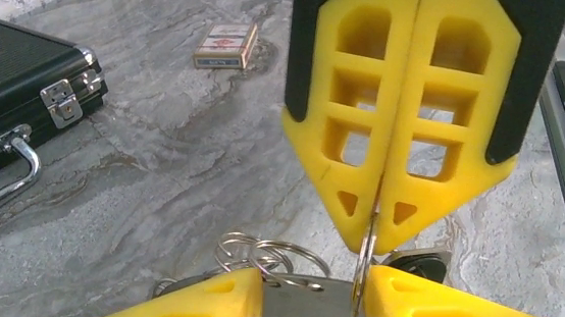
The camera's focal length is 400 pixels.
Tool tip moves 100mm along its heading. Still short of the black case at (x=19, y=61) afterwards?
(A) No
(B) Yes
(B)
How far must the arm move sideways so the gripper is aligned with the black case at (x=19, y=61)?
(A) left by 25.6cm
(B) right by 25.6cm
(A)
